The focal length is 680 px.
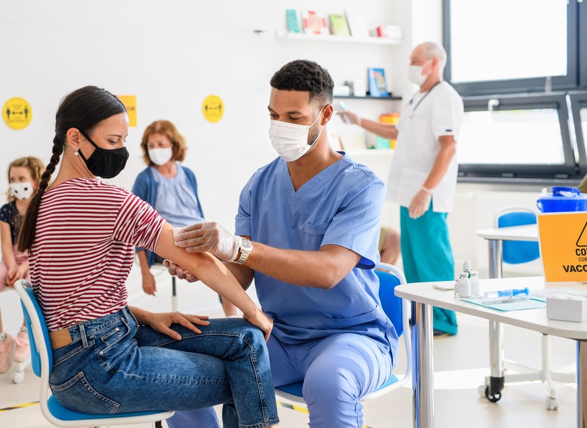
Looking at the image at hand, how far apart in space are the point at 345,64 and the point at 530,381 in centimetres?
304

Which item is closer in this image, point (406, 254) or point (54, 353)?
point (54, 353)

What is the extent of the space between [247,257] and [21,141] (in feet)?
9.31

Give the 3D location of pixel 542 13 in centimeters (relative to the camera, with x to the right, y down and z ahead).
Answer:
(192, -154, 523)

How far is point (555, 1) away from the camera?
5133 millimetres

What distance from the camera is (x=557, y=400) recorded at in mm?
2803

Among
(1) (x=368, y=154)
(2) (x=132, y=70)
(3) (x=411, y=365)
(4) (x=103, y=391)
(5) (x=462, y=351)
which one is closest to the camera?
(4) (x=103, y=391)

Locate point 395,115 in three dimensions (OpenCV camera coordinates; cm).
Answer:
(82, -80, 550)

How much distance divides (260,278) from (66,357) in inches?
24.5

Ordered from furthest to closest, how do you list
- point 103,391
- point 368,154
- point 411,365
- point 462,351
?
point 368,154
point 462,351
point 411,365
point 103,391

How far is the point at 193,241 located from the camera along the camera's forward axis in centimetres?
160

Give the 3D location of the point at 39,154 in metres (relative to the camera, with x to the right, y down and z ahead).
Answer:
(-1.53, -0.36, 4.10)

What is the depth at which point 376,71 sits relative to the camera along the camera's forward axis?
216 inches

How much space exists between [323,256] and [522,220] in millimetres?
1699

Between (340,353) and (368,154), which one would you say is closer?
(340,353)

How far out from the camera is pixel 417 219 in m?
3.93

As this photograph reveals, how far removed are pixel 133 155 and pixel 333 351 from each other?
2978 mm

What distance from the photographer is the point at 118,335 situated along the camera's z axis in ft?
5.09

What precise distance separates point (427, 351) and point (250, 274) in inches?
22.6

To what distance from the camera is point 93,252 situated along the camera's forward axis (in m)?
1.52

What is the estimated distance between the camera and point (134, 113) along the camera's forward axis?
172 inches

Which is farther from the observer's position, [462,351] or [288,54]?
[288,54]

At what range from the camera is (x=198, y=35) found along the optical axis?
459cm
